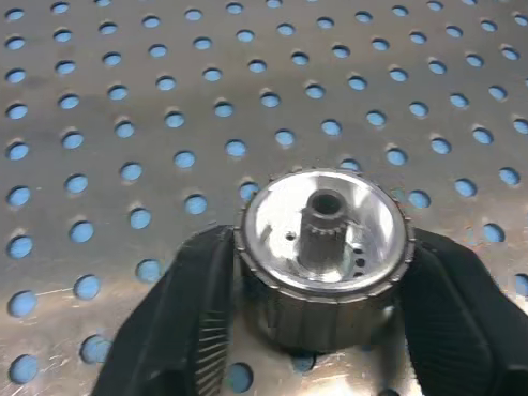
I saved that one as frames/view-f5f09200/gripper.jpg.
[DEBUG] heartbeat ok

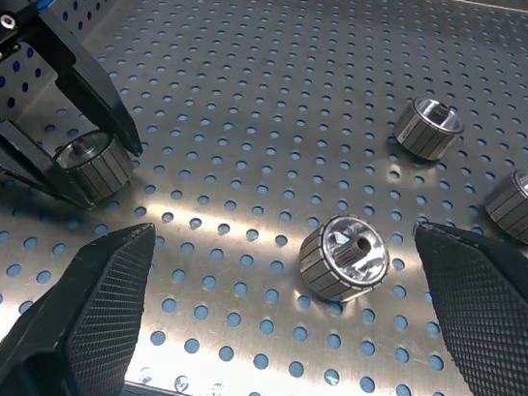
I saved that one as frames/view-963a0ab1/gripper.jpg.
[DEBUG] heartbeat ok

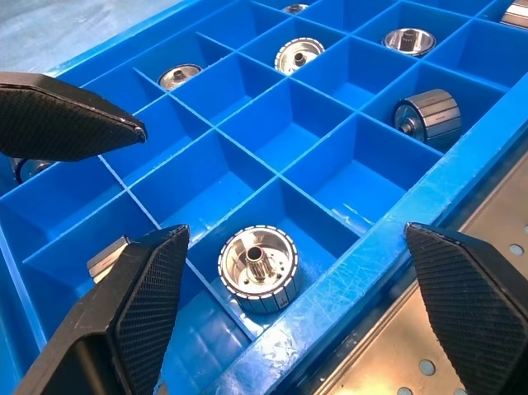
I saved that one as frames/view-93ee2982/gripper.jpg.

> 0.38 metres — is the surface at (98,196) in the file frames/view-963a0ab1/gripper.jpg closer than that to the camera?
Yes
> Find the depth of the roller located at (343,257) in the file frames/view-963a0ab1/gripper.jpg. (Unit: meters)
0.175 metres
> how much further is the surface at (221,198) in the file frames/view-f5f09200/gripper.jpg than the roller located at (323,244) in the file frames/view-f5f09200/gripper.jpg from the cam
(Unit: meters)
0.045 metres
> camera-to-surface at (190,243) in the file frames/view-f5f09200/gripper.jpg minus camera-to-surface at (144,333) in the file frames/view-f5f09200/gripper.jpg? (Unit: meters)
0.024 metres
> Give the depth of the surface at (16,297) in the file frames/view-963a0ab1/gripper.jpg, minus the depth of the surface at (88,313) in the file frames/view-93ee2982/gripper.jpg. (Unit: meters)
0.109 metres
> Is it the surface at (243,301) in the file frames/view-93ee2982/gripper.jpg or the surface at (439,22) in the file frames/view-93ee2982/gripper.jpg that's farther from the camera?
The surface at (439,22) in the file frames/view-93ee2982/gripper.jpg
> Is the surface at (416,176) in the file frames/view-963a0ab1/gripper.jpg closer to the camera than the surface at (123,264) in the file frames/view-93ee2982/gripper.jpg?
No
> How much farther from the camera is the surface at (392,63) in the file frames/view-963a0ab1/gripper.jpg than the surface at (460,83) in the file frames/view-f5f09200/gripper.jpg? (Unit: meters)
0.179 metres
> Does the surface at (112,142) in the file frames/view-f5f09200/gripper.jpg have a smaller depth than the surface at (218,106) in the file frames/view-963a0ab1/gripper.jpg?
Yes
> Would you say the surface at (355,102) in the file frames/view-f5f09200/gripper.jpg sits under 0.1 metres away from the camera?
No
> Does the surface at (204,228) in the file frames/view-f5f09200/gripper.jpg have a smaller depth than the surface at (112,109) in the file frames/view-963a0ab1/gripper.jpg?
Yes
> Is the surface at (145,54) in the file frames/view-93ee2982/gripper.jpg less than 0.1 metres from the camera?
No
